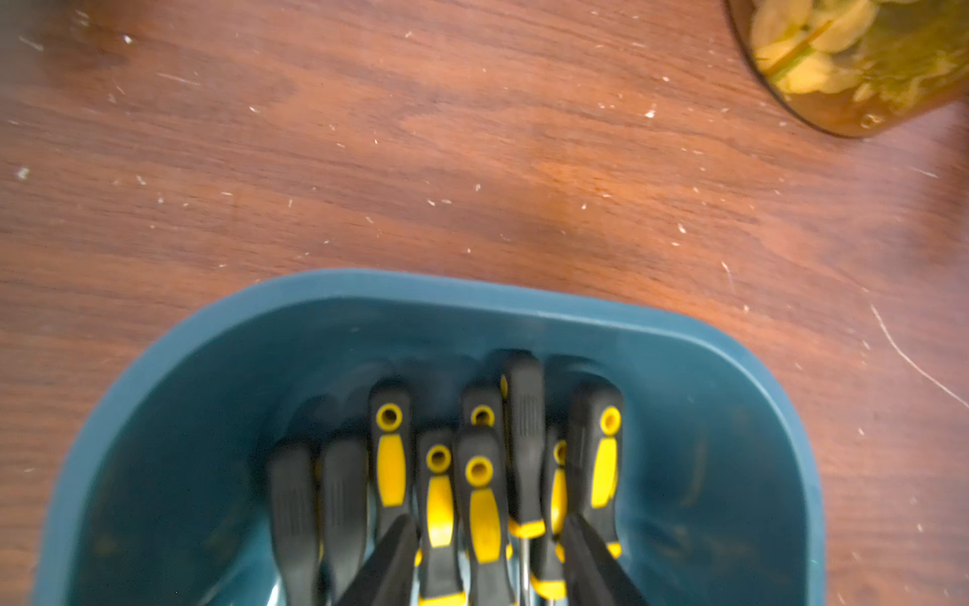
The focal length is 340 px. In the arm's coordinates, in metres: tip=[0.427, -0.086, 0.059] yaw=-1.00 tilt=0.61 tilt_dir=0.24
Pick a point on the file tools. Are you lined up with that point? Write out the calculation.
File tools: pixel (483, 506)
Going straight down, the gripper lands at: (474, 501)
Gap right in the image ≈ 0.003 m
Gap up in the image ≈ -0.002 m
Image right, in the arm's axes = (cos(yaw), sin(yaw)) = (cos(-1.00), sin(-1.00)) = (0.540, -0.841)
Image up, in the arm's axes = (-sin(yaw), cos(yaw)) = (0.841, 0.540)
Move = gap right × image right + gap up × image up = 0.003 × (0.540, -0.841) + (-0.002) × (0.841, 0.540) = (0.000, -0.004) m
New position = tip + move = (0.427, -0.086) + (0.000, -0.004) = (0.427, -0.090) m
Distance to move = √(0.000² + (-0.004)²) = 0.004 m
Lined up (within 0.02 m)? 0.004 < 0.02, so yes
